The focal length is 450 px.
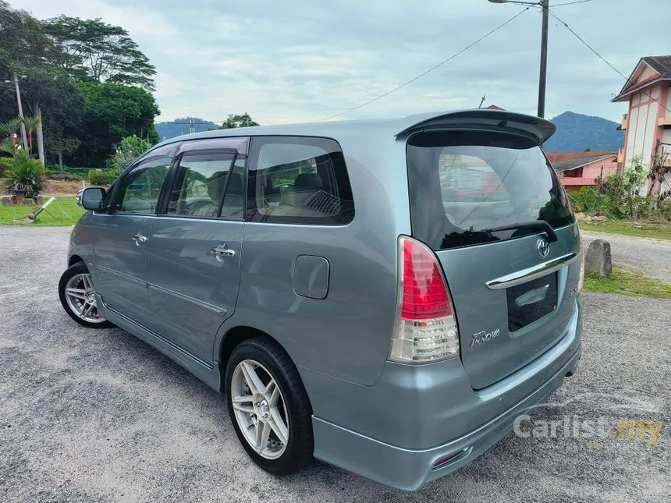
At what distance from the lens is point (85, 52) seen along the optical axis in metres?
65.4

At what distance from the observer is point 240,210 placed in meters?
2.46

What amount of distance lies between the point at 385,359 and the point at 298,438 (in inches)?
26.6

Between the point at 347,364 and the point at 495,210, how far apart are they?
3.14ft

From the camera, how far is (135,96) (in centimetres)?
5666

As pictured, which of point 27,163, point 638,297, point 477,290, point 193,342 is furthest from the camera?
point 27,163

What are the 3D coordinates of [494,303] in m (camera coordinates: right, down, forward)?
(0.66, 0.22, 1.88)

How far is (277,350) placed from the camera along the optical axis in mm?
2168

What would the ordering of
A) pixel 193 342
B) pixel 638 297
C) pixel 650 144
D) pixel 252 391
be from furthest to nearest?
pixel 650 144, pixel 638 297, pixel 193 342, pixel 252 391

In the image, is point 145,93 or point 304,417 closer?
point 304,417

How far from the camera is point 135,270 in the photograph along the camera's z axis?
3.28 metres

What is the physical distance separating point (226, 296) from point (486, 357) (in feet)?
4.41

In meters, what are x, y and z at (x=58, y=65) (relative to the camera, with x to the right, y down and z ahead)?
(-33.03, -22.27, 53.59)

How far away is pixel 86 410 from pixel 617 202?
16.9 metres

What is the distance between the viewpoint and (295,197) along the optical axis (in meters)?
2.21

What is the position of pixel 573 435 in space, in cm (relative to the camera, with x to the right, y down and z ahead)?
(140, 109, 265)

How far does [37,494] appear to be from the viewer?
217 centimetres

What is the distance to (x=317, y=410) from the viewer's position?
200 centimetres

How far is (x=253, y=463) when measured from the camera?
2.41 metres

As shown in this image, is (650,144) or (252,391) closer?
(252,391)

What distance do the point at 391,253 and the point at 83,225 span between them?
11.3 feet

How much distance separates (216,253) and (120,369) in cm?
175

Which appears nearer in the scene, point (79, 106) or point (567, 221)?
point (567, 221)
